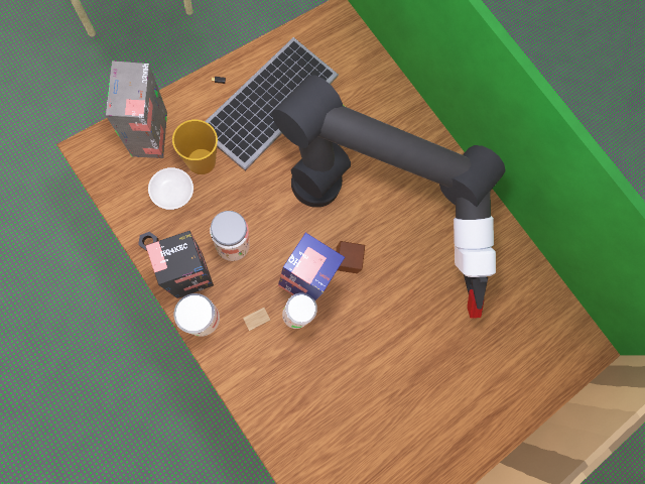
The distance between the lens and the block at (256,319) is 93 centimeters.
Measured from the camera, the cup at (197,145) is 99 centimeters away.
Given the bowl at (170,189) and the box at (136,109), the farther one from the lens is the bowl.
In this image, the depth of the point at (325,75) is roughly 106 centimeters.
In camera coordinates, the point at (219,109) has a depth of 101 centimeters.
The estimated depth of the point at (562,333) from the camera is 101 centimeters.
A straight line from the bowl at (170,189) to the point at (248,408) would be 45 centimeters long.
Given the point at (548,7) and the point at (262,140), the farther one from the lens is the point at (548,7).
